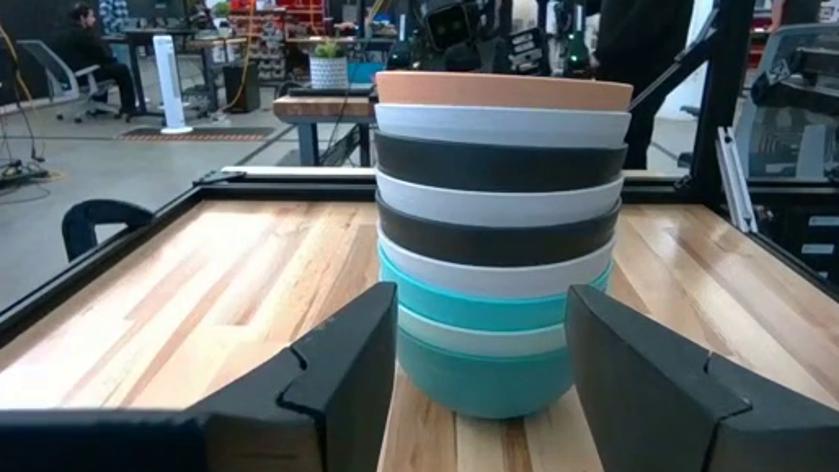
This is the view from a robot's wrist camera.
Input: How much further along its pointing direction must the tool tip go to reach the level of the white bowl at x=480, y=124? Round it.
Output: Close to 14 centimetres.
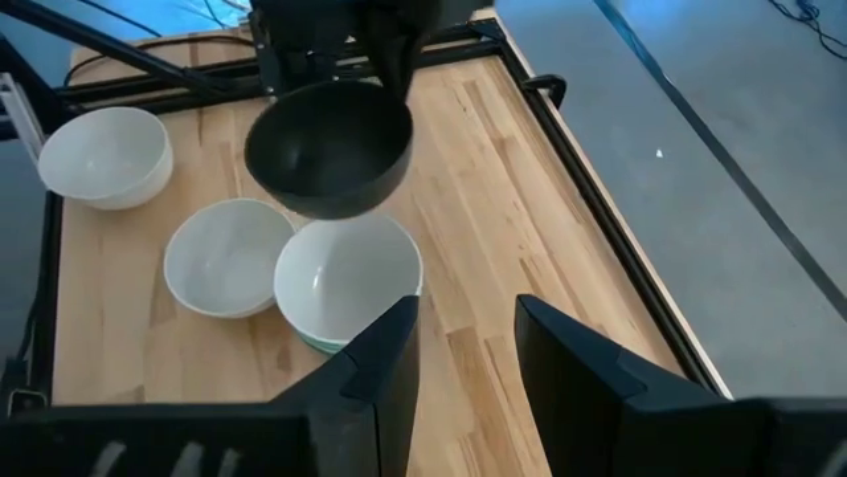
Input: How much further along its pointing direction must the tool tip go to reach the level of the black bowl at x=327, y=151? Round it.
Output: Close to 33 centimetres.
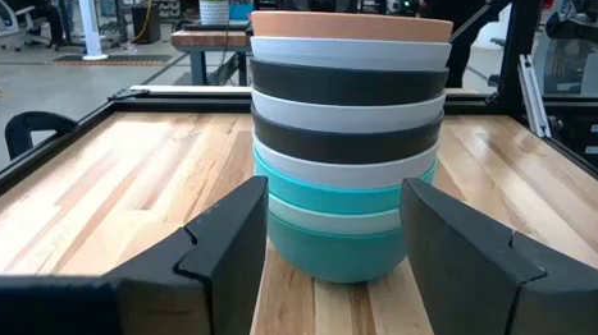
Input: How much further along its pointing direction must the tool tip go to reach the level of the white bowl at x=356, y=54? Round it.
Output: Close to 14 centimetres.
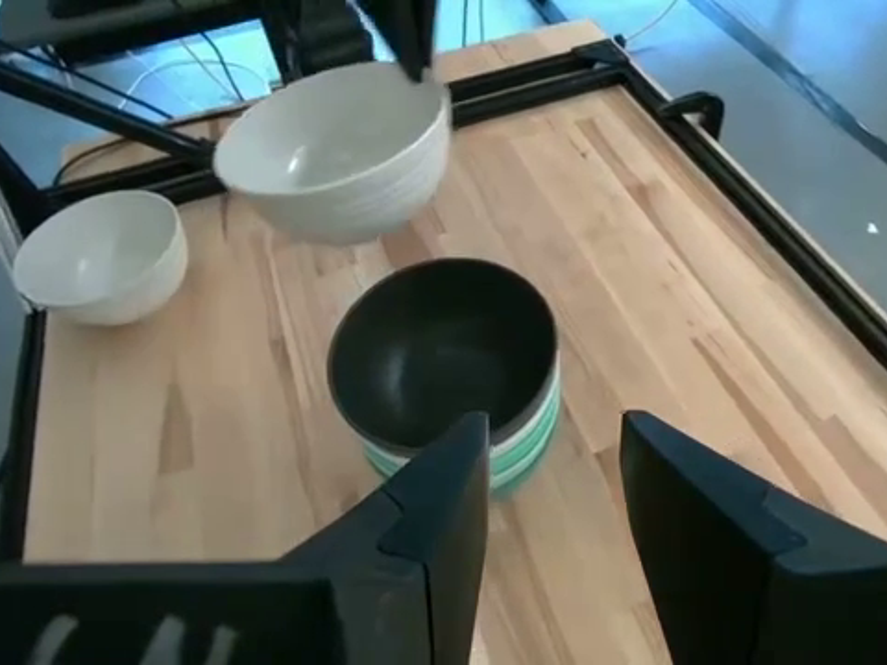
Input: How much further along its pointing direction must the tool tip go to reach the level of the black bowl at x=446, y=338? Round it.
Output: Close to 33 centimetres.
